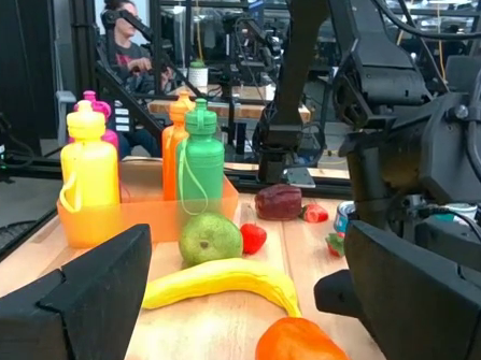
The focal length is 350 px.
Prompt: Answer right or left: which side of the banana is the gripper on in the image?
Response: right

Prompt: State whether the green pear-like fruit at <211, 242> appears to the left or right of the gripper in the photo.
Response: left

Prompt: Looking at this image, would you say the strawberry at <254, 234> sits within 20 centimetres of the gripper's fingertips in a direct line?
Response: no

